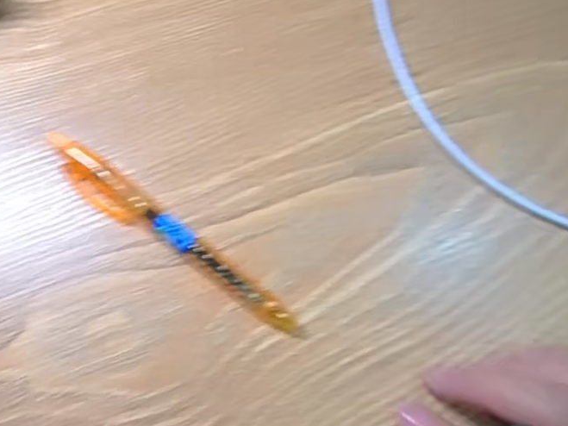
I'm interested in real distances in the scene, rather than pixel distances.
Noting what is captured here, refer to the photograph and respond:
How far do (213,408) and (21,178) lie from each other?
0.137 m

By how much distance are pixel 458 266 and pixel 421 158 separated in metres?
0.053

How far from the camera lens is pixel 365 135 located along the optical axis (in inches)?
11.96

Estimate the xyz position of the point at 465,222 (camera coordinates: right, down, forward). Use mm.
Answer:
(79, 5, 295)

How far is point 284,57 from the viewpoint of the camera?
1.031ft

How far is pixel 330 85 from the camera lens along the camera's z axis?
31.2 centimetres

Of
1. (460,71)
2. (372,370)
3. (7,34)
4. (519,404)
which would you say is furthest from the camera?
(460,71)

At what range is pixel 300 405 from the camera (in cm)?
25.4

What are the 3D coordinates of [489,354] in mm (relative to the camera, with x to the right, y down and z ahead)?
(84, 60, 274)

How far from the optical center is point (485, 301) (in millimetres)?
285

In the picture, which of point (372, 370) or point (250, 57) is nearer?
point (372, 370)

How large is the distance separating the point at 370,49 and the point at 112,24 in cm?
13.1

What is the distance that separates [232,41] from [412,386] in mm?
184

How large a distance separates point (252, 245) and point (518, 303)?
118 millimetres

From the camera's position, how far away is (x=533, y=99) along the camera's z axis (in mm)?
329

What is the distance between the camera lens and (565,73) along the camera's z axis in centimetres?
33.7

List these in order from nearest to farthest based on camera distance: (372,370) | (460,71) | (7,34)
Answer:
(372,370), (7,34), (460,71)

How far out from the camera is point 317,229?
0.928 ft

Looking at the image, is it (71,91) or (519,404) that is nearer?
(519,404)

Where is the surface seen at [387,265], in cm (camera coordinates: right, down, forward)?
(4.4, 2.4, 28.2)

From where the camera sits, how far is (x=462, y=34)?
1.112ft

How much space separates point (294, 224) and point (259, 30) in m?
0.106
